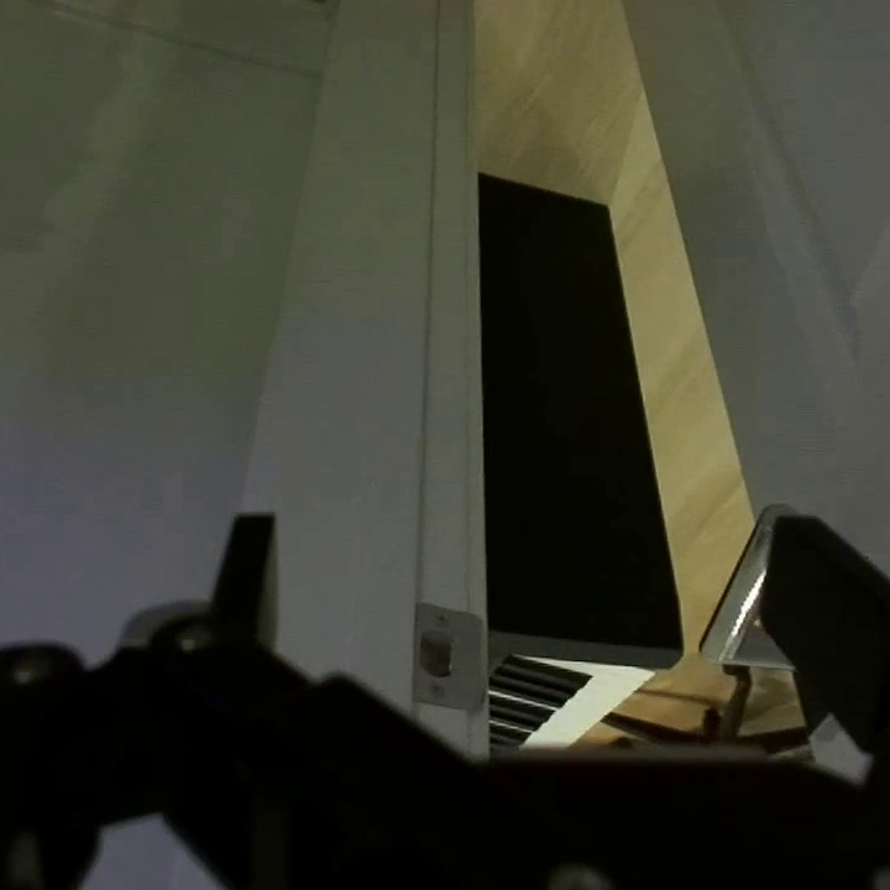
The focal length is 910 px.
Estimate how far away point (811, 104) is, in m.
0.52
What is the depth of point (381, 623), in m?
0.48
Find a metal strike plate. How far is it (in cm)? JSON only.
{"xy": [448, 632], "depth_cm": 48.2}
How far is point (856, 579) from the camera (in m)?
0.13
